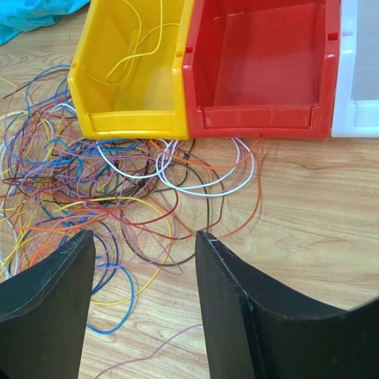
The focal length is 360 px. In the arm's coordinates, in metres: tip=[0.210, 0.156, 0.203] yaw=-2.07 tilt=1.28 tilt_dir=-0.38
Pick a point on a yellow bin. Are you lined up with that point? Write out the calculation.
Yellow bin: at (127, 117)
Going straight down, the gripper lands at: (229, 292)
Error right in the picture ≈ -0.075 m
Error up in the picture ≈ 0.170 m
Picture right, in the arm's axes = (cos(yaw), sin(yaw)) = (cos(-2.07), sin(-2.07)) = (-0.479, -0.878)
Picture up, in the arm's axes = (-sin(yaw), cos(yaw)) = (0.878, -0.479)
Move = error right × picture right + error up × picture up = -0.075 × (-0.479, -0.878) + 0.170 × (0.878, -0.479) = (0.185, -0.016) m
Goal = tip + move = (0.210, 0.156) + (0.185, -0.016) = (0.395, 0.140) m
Distance to move = √(0.185² + (-0.016)²) = 0.186 m
Lined up (within 0.02 m)? 0.186 ≥ 0.02, so no
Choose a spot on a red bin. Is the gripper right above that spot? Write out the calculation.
Red bin: at (261, 119)
Going straight down, the gripper lands at: (229, 292)
Error right in the picture ≈ 0.049 m
Error up in the picture ≈ 0.137 m
Picture right, in the arm's axes = (cos(yaw), sin(yaw)) = (cos(-2.07), sin(-2.07)) = (-0.479, -0.878)
Picture up, in the arm's axes = (-sin(yaw), cos(yaw)) = (0.878, -0.479)
Move = error right × picture right + error up × picture up = 0.049 × (-0.479, -0.878) + 0.137 × (0.878, -0.479) = (0.097, -0.109) m
Goal = tip + move = (0.210, 0.156) + (0.097, -0.109) = (0.307, 0.047) m
Distance to move = √(0.097² + (-0.109)²) = 0.146 m
Lined up (within 0.02 m)? 0.146 ≥ 0.02, so no
